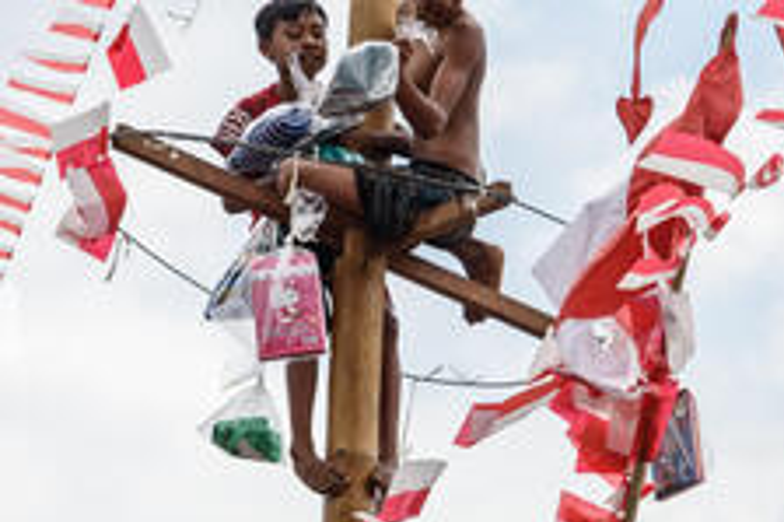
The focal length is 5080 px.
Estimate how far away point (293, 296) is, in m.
15.97
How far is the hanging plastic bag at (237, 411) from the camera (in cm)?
1606.2
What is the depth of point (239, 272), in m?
16.44
